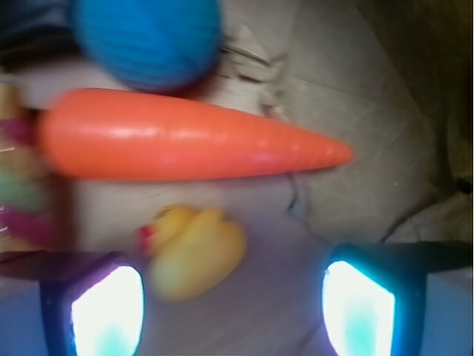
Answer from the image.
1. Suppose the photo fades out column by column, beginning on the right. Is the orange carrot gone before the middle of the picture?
no
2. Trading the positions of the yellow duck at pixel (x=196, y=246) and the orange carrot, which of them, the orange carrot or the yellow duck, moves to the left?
the yellow duck
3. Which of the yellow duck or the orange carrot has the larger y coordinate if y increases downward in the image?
the yellow duck
